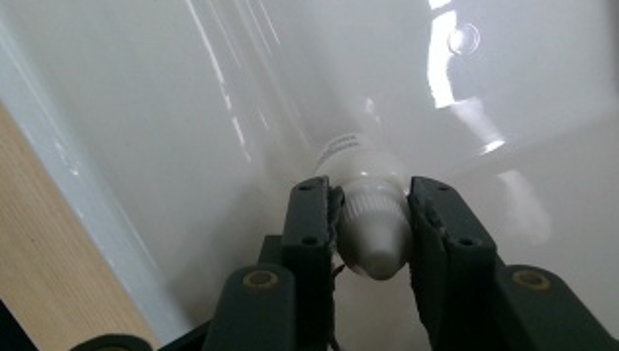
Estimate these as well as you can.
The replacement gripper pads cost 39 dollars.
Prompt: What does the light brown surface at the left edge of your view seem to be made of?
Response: It seems to be made of wood or a wood-look laminate.

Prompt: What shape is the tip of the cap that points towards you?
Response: A rounded cone

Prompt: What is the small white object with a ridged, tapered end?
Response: A small bottle

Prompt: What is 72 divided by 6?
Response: 12

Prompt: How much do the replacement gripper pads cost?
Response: 39 dollars

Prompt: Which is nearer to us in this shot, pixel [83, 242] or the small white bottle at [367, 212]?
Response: the small white bottle at [367, 212]

